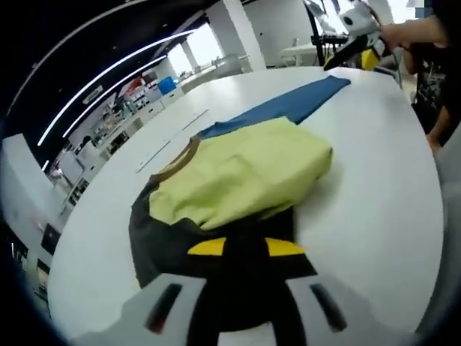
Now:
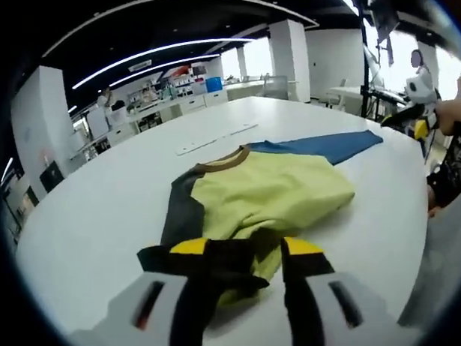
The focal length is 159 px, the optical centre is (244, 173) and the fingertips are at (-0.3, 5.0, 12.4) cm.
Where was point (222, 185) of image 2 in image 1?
[173, 191]
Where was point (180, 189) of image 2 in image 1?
[139, 211]
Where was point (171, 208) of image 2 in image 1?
[133, 235]
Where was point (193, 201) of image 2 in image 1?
[149, 220]
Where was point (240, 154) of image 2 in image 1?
[191, 148]
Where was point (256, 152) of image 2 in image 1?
[207, 139]
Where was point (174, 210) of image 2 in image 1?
[137, 236]
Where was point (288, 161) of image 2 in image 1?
[243, 137]
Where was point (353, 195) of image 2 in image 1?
[330, 152]
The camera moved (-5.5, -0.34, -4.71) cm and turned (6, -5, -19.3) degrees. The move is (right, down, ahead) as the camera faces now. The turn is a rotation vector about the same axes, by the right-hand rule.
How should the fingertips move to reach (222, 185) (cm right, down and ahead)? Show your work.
Match in image 1: (173, 191)
Lens distortion: too large to triangulate
Estimated depth ~ 27.3 cm
Right of the camera = (x - centre x) * depth / focal length = (222 - 244) * 27.3 / 159 = -3.8 cm
Down from the camera = (y - centre y) * depth / focal length = (185 - 173) * 27.3 / 159 = 2.1 cm
From the fingertips = (right, down, depth) - fingertips = (-3.8, 2.1, 27.3) - (-0.3, 5.0, 12.4) = (-3.5, -2.9, 14.9) cm
Is that point where the fingertips would close? no
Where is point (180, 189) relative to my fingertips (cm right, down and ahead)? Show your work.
Match in image 1: (139, 211)
Lens distortion: too large to triangulate
Estimated depth ~ 28.4 cm
Right of the camera ~ -12.2 cm
Down from the camera ~ 3.0 cm
From the fingertips = (right, down, depth) - fingertips = (-12.2, 3.0, 28.4) - (-0.3, 5.0, 12.4) = (-11.9, -2.0, 16.0) cm
Is that point where the fingertips would close? no
